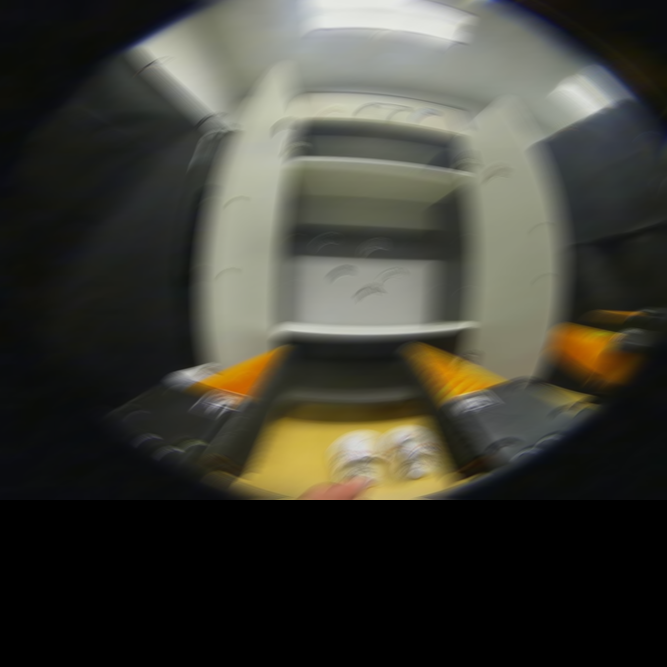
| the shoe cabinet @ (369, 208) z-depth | 69.9 cm |
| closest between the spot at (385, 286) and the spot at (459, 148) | the spot at (459, 148) |
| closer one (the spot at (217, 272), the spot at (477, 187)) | the spot at (217, 272) |
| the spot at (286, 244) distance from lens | 59.1 cm |
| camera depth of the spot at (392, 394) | 41.0 cm |
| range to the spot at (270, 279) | 41.8 cm |
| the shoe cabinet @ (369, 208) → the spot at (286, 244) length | 29.9 cm |
